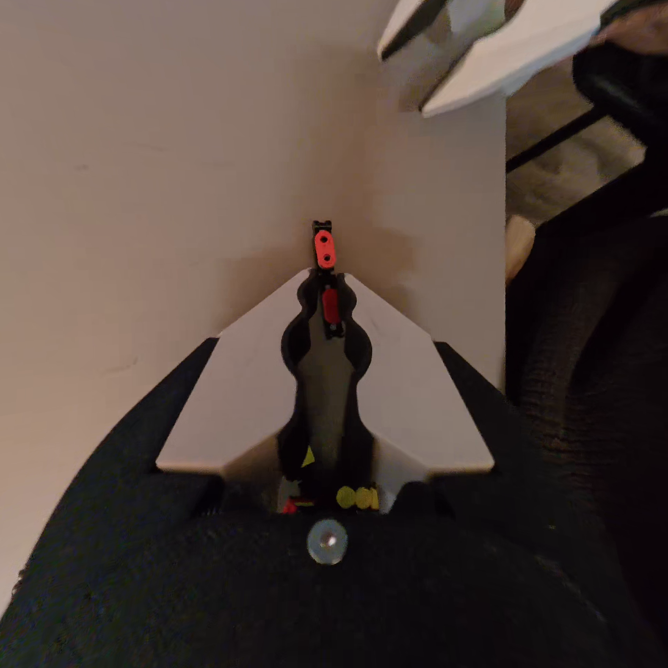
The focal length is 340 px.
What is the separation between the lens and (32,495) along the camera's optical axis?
120 millimetres

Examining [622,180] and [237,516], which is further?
[622,180]

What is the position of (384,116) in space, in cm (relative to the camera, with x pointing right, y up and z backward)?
(2.8, 12.6, -18.7)

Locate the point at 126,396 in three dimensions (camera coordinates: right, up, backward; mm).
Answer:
(-80, -23, -132)

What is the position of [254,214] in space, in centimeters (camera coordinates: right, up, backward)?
(-3.8, 5.7, -15.5)

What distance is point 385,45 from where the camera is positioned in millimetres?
134

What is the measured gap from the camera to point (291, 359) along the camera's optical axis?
0.309 feet

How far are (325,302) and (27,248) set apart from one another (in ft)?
0.370

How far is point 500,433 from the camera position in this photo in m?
0.072

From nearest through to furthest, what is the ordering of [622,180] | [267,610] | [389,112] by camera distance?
1. [267,610]
2. [389,112]
3. [622,180]

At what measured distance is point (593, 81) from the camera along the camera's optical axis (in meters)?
0.219

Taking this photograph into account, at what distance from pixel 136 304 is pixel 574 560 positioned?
0.484ft

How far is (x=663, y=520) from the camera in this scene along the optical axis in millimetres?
159

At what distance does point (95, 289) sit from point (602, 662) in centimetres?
16.0

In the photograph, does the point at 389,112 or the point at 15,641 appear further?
the point at 389,112

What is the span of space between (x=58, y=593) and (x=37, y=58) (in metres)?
0.178

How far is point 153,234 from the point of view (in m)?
0.138

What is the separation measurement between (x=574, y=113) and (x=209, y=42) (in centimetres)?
193.5

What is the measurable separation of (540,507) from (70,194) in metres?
0.173

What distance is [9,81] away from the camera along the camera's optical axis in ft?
0.393

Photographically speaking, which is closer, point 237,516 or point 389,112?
point 237,516

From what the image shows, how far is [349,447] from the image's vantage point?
0.164 metres

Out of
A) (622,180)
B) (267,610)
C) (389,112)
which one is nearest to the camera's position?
(267,610)
